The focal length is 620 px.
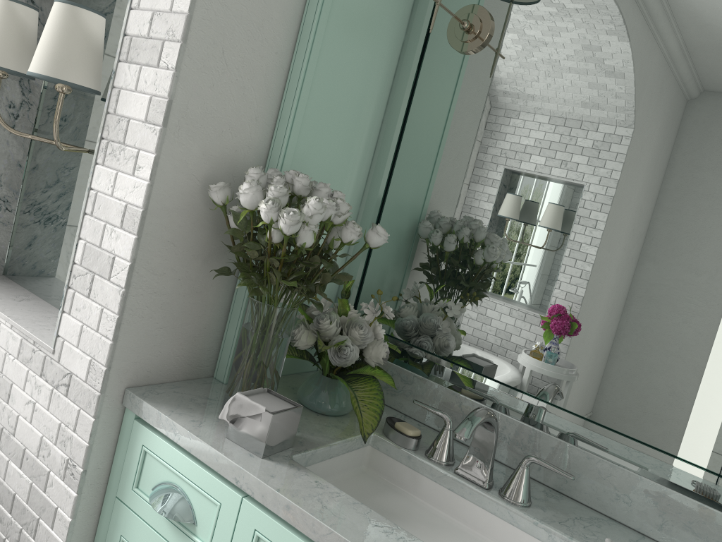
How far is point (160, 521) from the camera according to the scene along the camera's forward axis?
149 centimetres

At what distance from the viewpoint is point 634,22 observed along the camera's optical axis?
1.65m

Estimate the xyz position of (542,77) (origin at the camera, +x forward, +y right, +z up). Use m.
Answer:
(1.78, 0.52, 0.48)

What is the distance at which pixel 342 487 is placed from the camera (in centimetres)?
161

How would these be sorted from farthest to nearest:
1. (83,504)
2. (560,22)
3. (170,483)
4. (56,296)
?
(56,296) > (560,22) > (83,504) > (170,483)

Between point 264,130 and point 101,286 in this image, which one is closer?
point 101,286

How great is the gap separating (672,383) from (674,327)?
14 cm

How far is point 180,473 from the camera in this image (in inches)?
57.6

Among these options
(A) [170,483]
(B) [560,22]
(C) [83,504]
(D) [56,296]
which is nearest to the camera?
(A) [170,483]

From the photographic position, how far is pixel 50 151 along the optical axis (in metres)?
2.09

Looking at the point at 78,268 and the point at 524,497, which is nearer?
the point at 524,497

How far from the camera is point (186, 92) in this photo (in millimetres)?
1504

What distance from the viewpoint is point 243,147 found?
1.69 metres

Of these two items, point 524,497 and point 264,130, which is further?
point 264,130

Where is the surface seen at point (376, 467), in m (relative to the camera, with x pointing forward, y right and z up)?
(1.72, 0.04, -0.61)

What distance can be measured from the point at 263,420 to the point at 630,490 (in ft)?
3.06

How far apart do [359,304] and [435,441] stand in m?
0.57

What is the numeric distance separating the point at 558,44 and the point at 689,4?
330 mm

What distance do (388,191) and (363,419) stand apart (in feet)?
2.49

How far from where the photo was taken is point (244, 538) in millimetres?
1333

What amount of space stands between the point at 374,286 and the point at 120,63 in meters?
1.00

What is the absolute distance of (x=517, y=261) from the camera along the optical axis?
1783 mm

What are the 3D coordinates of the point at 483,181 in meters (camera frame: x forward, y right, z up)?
(1.86, 0.36, 0.19)
